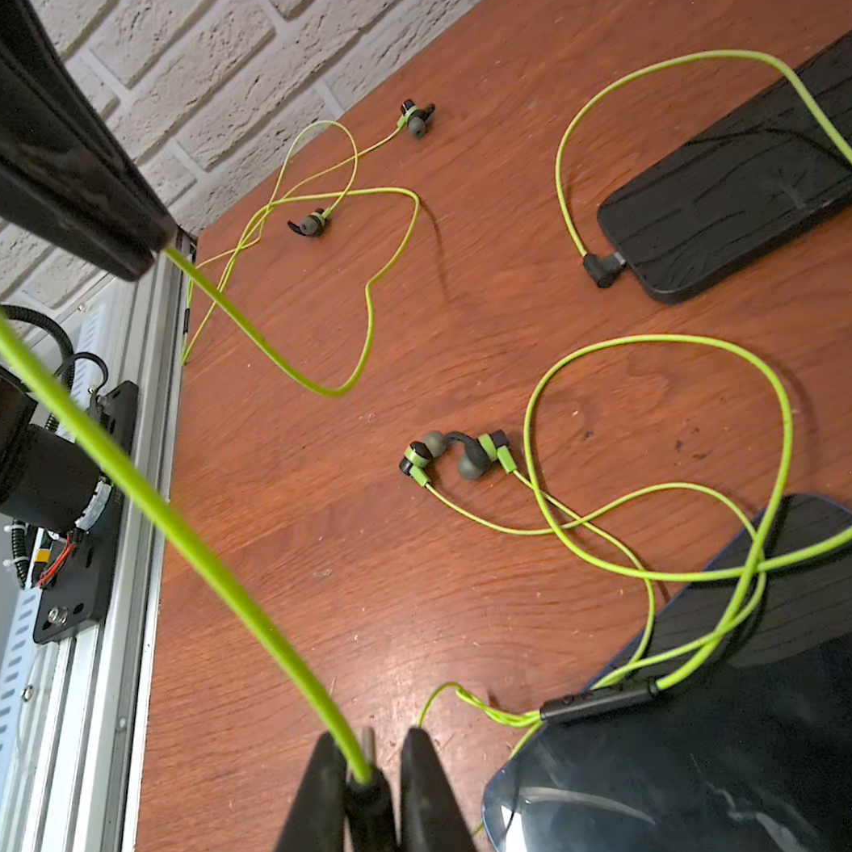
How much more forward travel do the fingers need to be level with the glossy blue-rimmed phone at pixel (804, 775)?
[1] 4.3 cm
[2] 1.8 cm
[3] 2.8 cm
3
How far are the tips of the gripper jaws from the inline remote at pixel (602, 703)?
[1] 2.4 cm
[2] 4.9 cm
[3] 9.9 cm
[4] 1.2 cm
3
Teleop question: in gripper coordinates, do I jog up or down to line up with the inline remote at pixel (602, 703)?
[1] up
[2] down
2
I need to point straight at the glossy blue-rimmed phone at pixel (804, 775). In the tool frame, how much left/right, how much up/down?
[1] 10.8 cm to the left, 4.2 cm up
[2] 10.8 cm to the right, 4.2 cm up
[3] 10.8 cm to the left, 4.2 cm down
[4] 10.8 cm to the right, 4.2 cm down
4
